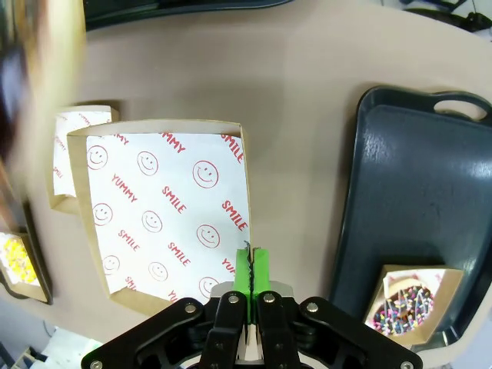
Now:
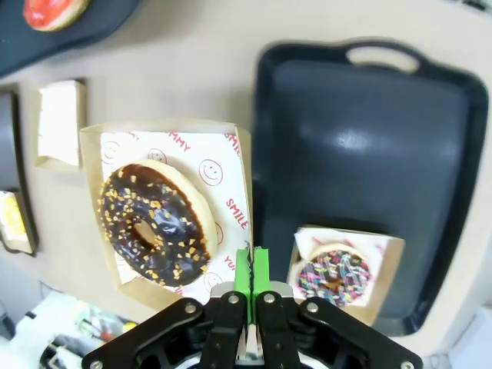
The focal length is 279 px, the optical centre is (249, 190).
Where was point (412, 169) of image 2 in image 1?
[470, 207]
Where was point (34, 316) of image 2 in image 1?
[44, 358]
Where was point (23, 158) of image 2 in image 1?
[29, 194]
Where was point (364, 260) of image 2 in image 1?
[431, 291]
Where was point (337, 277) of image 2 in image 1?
[411, 309]
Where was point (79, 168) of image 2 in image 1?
hidden
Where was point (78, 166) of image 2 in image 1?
hidden
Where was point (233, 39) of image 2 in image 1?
[322, 75]
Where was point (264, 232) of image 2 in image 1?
[340, 274]
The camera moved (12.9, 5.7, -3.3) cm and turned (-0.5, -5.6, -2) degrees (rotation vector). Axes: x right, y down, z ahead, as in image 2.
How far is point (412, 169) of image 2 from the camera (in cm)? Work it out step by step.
Same point in image 1: (470, 207)
Lens distortion: too large to triangulate
Depth ≈ 30.0 cm
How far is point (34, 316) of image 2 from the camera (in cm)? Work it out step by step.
Same point in image 1: (44, 358)
Lens distortion: too large to triangulate
Depth ≈ 59.0 cm
